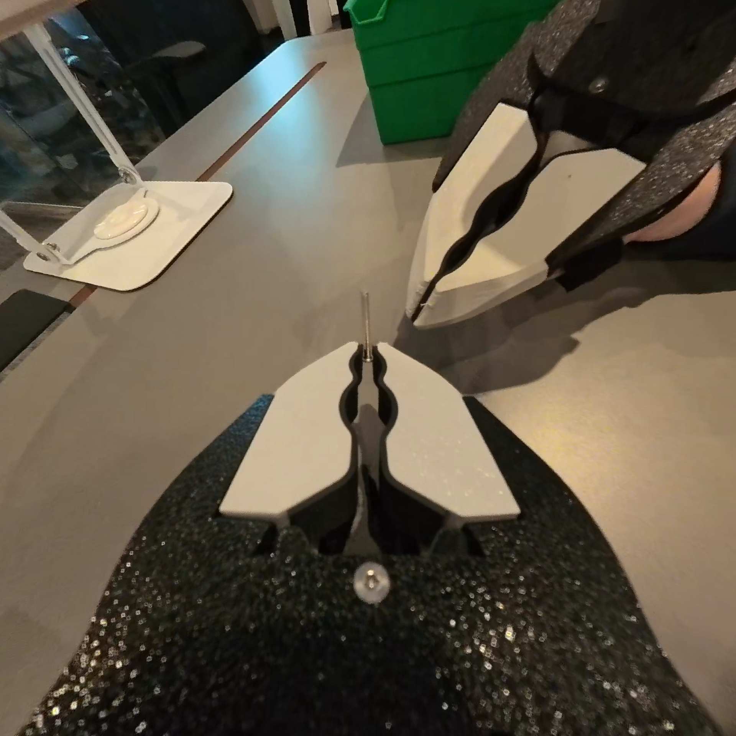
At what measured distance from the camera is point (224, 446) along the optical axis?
0.078m

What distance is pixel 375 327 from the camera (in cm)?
20.4

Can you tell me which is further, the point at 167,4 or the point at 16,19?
the point at 167,4

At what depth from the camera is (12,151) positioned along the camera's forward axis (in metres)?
2.468

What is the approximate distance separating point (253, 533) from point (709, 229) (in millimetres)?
231

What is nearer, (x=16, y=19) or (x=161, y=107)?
(x=16, y=19)

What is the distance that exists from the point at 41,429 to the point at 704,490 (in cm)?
38.1

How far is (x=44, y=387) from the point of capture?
243 mm

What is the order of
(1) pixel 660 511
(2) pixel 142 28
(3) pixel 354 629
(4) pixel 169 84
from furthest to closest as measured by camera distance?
(2) pixel 142 28
(4) pixel 169 84
(1) pixel 660 511
(3) pixel 354 629

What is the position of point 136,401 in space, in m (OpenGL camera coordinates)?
(-0.161, -0.023, -0.215)

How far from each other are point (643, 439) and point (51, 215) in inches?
131.87

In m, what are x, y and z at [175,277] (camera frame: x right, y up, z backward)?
(-0.176, 0.083, -0.283)

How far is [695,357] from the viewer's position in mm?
152

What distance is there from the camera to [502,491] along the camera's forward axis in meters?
0.068

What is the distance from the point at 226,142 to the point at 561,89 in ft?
1.506

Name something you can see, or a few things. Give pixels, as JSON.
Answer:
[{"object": "clear plastic stand", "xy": [176, 222]}]

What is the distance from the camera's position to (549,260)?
11.2cm

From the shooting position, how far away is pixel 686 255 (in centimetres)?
17.6
